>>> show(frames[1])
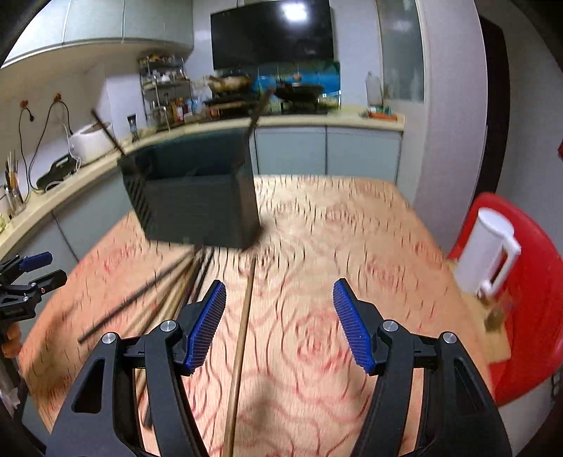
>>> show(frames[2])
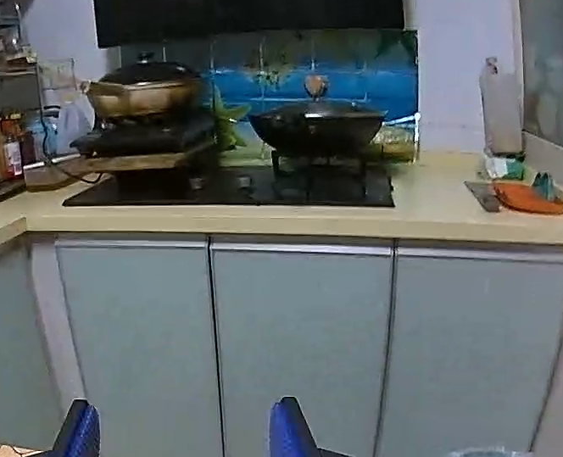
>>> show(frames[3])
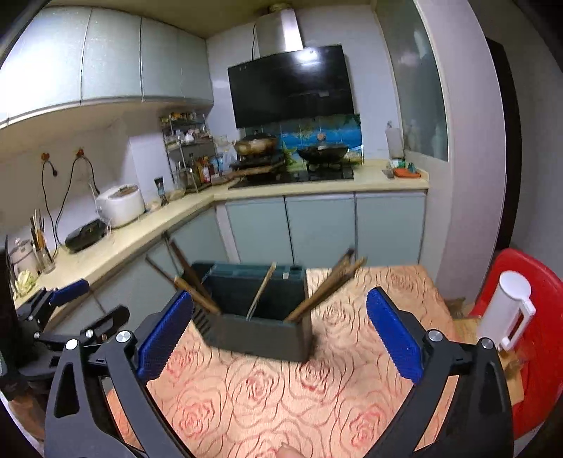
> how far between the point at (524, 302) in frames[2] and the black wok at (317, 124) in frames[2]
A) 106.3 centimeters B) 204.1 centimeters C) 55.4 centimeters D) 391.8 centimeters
C
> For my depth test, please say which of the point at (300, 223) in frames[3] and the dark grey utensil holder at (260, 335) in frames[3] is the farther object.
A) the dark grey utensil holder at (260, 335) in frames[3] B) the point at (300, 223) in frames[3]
B
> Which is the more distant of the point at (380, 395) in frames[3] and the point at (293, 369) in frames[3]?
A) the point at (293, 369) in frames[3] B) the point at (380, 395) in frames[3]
A
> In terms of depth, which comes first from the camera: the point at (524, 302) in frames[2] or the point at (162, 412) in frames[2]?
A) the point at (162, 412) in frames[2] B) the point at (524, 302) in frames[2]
B
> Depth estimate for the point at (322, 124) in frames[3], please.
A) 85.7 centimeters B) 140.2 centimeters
B
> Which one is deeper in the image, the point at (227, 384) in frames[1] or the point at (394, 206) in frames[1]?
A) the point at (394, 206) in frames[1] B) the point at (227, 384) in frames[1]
A
